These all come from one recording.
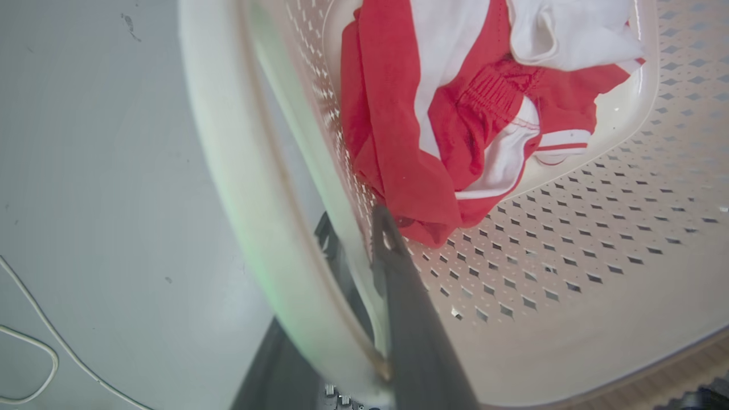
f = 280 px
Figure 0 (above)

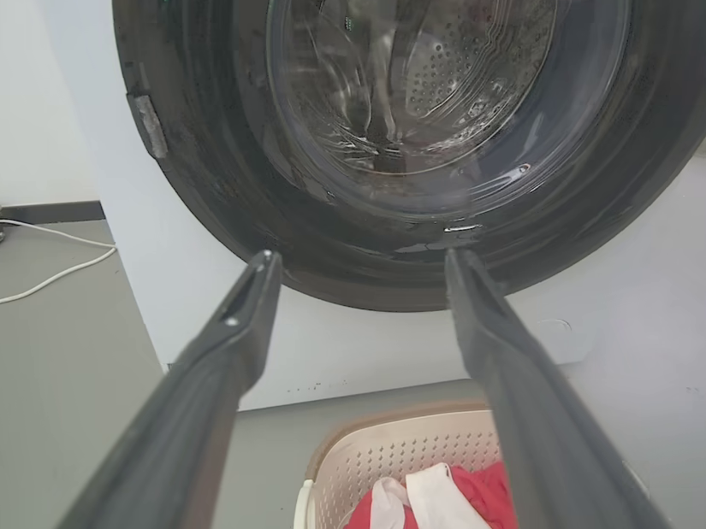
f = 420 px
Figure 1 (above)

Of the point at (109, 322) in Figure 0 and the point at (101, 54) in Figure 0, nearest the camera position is the point at (101, 54) in Figure 0.
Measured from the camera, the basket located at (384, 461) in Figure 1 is 19 in away.
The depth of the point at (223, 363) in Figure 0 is 21 in.
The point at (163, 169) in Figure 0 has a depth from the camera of 17 in.
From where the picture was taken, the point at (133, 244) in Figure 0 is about 18 in away.
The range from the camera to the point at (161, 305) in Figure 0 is 19 in.
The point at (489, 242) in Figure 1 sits 17 in from the camera.
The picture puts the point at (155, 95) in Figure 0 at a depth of 16 in.
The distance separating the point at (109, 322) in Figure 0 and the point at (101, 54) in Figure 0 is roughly 18 in.
